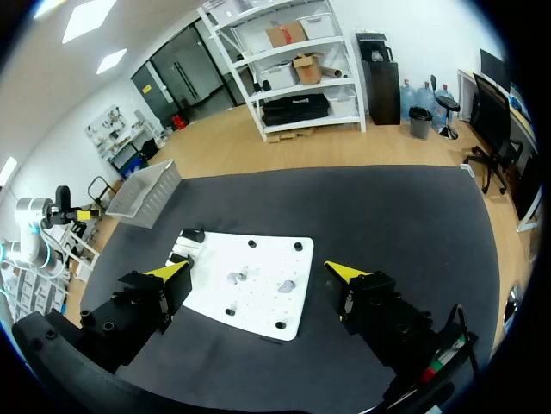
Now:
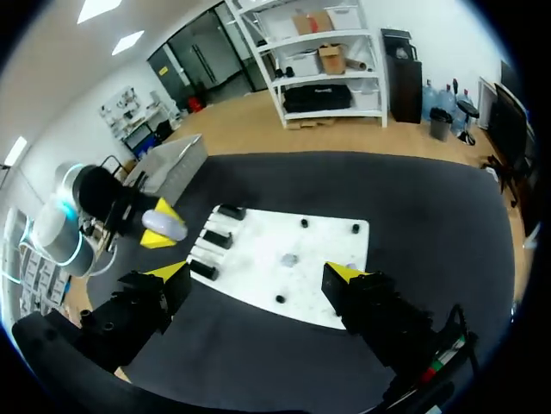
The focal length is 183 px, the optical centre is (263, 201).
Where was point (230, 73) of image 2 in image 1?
[212, 89]
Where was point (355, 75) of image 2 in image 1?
[331, 83]
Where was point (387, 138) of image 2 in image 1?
[367, 143]
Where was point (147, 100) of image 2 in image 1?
[132, 119]
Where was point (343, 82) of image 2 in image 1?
[320, 91]
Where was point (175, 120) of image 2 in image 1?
[160, 138]
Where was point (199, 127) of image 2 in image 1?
[182, 145]
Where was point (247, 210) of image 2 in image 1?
[206, 233]
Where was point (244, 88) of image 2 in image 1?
[225, 103]
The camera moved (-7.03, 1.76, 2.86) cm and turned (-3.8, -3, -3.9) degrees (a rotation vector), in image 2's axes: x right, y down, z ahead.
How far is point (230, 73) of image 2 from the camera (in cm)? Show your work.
Match in image 1: (212, 89)
Lens distortion: too large to triangulate
Estimated depth ≈ 321.9 cm
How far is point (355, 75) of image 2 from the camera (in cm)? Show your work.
Match in image 1: (331, 83)
Lens distortion: too large to triangulate
Estimated depth ≈ 118.7 cm
